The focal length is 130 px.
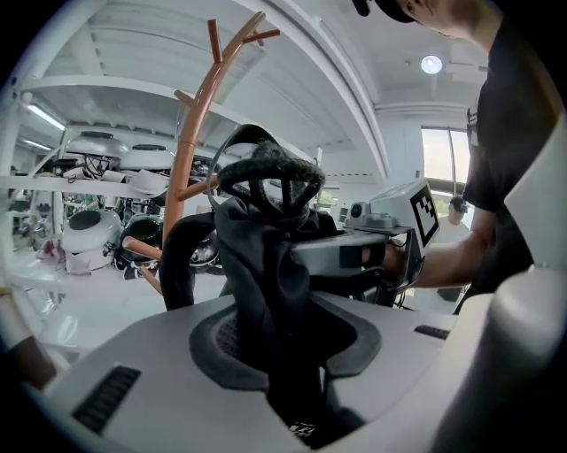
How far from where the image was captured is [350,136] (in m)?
1.82

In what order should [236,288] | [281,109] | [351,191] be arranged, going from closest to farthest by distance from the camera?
[236,288], [281,109], [351,191]

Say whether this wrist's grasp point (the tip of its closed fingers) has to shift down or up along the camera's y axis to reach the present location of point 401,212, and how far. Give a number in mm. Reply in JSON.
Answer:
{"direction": "up", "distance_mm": 68}

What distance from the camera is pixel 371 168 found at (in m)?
2.77

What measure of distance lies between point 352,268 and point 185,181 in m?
0.27

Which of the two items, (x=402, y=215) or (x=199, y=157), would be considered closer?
(x=402, y=215)

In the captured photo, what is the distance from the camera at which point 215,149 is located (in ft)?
3.48

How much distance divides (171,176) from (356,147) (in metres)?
2.78

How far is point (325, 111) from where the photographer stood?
4.874ft

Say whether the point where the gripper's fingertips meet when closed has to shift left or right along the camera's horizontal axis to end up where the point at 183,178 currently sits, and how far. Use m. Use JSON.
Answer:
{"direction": "left", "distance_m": 0.177}

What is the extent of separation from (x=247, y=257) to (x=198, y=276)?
761 mm

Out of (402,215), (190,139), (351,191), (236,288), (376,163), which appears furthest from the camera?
(351,191)

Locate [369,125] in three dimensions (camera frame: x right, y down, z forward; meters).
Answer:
(1.394, -1.661, 1.668)

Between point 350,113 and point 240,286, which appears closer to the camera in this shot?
point 240,286

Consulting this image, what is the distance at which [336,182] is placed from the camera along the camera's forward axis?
4.44 m

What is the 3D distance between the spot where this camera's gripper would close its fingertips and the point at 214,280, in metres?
0.72

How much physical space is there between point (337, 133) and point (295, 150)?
5.958 feet

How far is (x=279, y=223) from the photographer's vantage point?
10.1 cm

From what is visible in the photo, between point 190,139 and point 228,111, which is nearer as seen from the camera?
point 190,139

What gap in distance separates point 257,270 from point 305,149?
138.63 inches

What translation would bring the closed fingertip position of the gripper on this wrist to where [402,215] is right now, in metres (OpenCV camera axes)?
(0.119, -0.065, 0.007)

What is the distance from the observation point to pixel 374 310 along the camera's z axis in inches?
2.53

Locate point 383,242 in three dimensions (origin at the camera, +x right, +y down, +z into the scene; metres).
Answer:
(0.106, 0.018, 0.126)

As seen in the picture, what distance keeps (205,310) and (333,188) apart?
4984mm

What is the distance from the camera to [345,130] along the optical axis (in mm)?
1695

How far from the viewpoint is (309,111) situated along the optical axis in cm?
161.0

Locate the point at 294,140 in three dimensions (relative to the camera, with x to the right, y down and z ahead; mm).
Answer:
(210, -1874, 2619)
